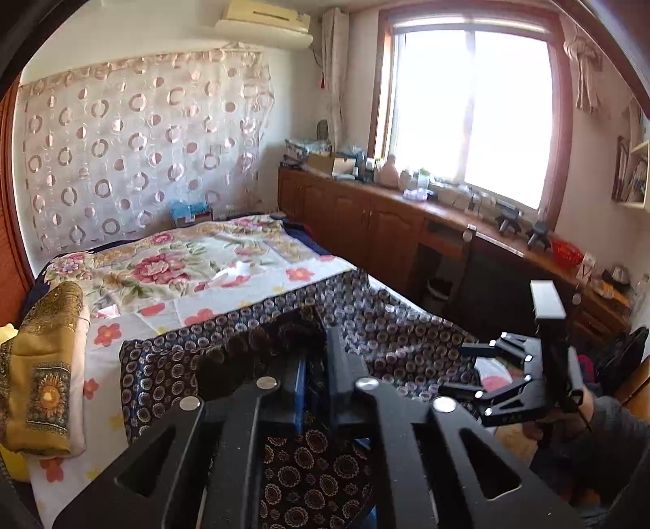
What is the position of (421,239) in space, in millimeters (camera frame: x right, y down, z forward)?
(564, -188, 1290)

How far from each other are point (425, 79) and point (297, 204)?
148.7 centimetres

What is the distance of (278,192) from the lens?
2251 mm

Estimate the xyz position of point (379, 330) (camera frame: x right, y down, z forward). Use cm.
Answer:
(8.8, 8.2, 35.1)

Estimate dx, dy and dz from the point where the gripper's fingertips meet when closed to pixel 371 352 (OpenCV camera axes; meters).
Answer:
(0.070, 0.069, 0.185)

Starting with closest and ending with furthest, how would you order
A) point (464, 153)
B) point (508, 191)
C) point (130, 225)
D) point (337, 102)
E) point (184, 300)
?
point (184, 300) < point (508, 191) < point (464, 153) < point (130, 225) < point (337, 102)

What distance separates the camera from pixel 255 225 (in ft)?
4.663

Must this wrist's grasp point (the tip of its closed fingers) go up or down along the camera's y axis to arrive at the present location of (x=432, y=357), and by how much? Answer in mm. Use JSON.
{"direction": "down", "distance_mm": 77}

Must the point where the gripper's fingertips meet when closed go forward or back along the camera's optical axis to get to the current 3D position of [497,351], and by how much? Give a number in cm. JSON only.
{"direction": "forward", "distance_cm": 8.0}

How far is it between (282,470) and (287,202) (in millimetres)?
2167

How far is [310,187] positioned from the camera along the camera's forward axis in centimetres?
187.9

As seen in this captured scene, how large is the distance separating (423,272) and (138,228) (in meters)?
2.114

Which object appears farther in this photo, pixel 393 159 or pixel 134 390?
pixel 393 159

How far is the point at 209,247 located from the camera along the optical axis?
112.8cm

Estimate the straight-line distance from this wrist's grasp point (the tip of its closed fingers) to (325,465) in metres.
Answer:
0.151

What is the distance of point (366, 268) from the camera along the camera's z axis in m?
1.663

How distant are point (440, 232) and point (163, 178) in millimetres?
1956

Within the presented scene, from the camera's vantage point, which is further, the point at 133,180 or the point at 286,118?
the point at 286,118

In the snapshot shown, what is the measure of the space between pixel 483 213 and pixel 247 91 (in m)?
1.962

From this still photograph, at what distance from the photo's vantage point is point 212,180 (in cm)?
182.5

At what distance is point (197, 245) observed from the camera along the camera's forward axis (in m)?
1.130

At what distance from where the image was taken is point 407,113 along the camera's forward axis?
153.6cm

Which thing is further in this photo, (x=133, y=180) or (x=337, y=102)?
(x=337, y=102)

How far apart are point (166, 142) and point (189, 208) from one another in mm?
580

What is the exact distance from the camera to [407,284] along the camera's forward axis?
1.445 m

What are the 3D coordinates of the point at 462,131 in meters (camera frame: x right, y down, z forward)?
(0.965, -0.950, 1.275)

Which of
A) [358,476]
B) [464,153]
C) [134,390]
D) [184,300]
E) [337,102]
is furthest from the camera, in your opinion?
[337,102]
